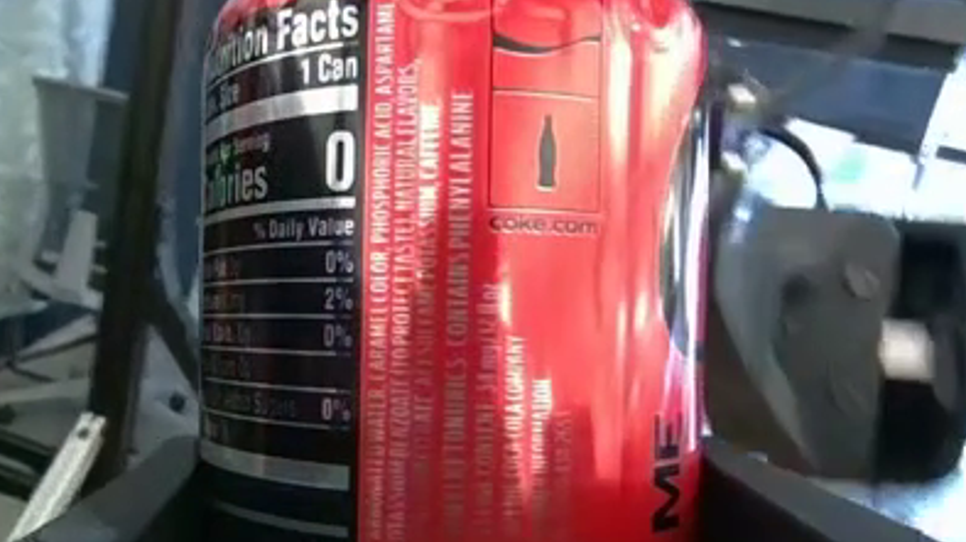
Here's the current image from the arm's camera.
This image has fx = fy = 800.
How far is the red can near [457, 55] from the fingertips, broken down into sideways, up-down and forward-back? 0.4cm to the left, 5.5cm up, 1.3cm back
